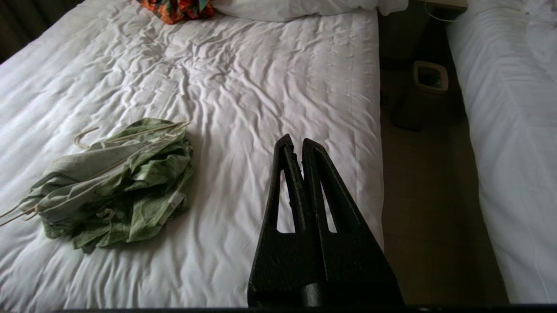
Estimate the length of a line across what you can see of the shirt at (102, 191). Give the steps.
Real span ~ 20.2 cm
Edges: (83, 151), (127, 242)
Span in the image = sqrt((127 - 83)**2 + (242 - 151)**2) = 101 px
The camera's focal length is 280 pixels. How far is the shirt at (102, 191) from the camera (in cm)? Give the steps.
Distance from the camera = focal length * real span / span in the image = 280 * 20.2 / 101 = 56.0 cm
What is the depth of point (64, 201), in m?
0.50
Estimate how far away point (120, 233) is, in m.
0.52
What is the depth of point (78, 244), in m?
0.53
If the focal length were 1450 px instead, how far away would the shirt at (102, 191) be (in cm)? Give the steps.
Distance from the camera = focal length * real span / span in the image = 1450 * 20.2 / 101 = 290.0 cm
